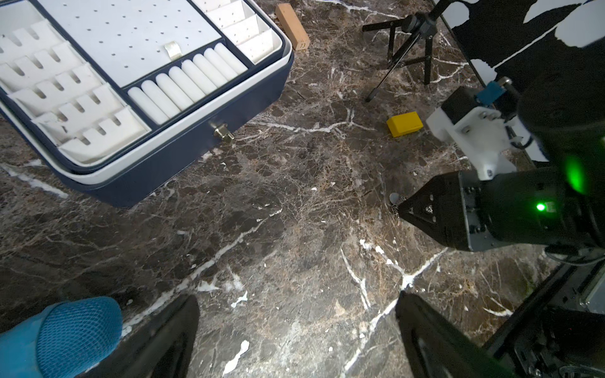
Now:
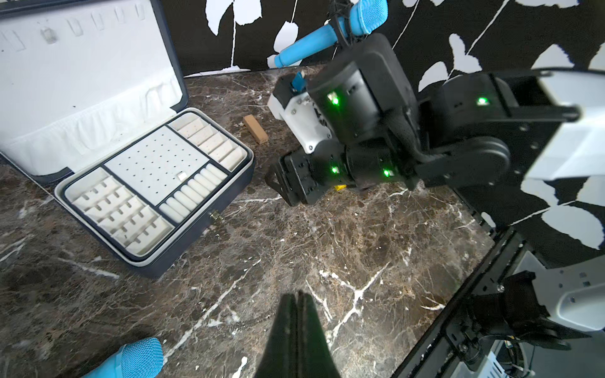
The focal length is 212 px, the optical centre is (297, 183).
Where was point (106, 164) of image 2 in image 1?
[40, 0]
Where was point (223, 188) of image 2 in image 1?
[239, 88]
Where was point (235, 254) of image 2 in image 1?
[246, 195]
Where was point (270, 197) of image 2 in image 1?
[303, 127]
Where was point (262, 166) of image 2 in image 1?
[296, 81]
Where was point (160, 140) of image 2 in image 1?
out of view
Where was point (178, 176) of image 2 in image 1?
[166, 50]
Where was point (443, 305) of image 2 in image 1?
[511, 312]
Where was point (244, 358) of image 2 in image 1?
[245, 343]
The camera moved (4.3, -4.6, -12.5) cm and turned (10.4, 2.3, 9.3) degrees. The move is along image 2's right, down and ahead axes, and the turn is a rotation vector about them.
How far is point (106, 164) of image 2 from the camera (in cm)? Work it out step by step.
In image 1: (40, 0)
Lens distortion: small, but non-square pixels can throw off triangulation
Depth by eye ≈ 30.7 cm
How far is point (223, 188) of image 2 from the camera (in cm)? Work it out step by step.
In image 1: (239, 88)
Lens distortion: small, but non-square pixels can throw off triangulation
Depth by eye ≈ 33.7 cm
